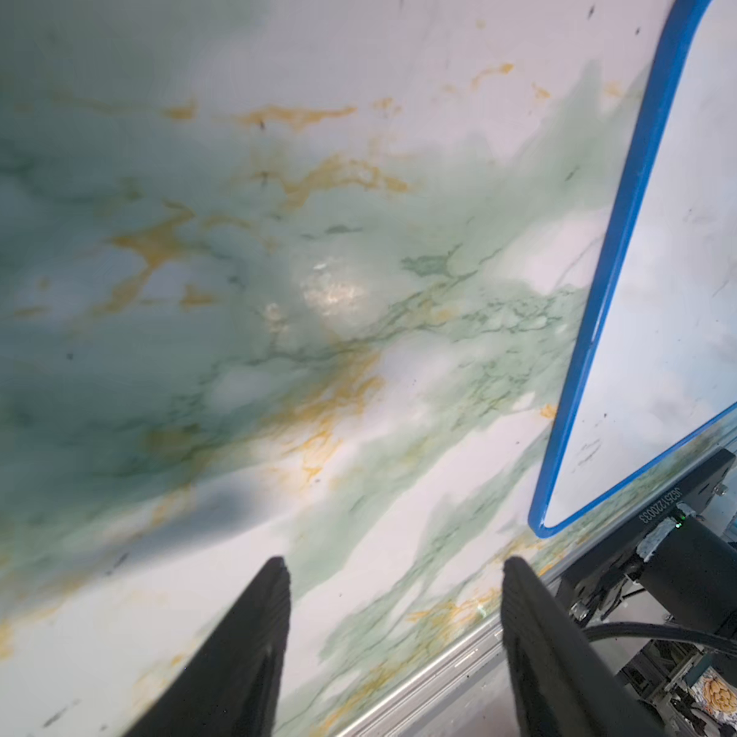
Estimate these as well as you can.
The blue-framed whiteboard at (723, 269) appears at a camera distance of 0.178m.
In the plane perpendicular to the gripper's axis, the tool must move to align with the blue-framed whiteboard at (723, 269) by 0.144m to the right and 0.035m up.
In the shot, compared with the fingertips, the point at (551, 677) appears lower.
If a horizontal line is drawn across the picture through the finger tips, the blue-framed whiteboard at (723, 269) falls above it.
